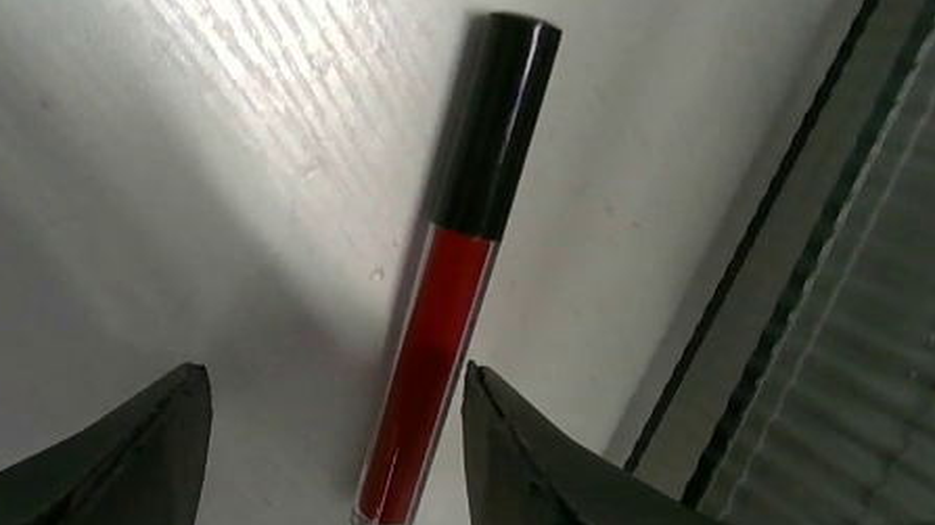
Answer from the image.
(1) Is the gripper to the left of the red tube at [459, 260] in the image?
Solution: Yes.
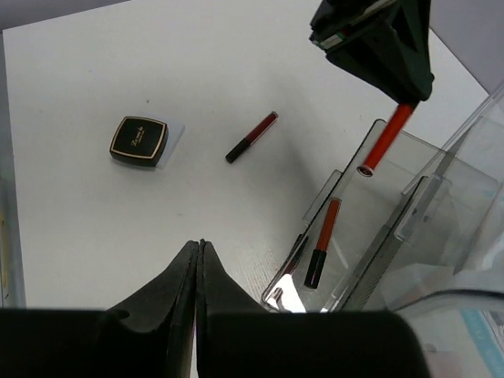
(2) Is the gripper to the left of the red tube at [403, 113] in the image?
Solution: Yes.
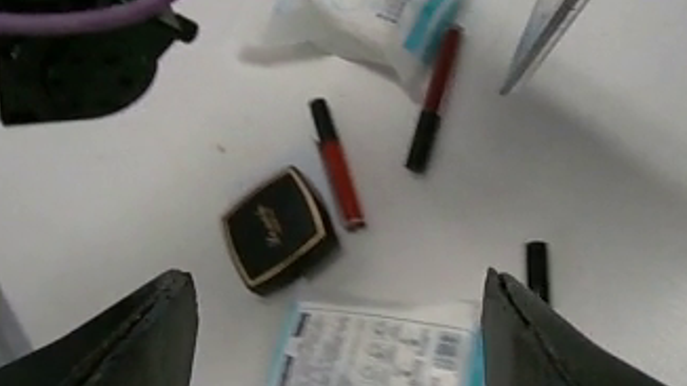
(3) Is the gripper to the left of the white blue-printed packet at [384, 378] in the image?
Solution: Yes.
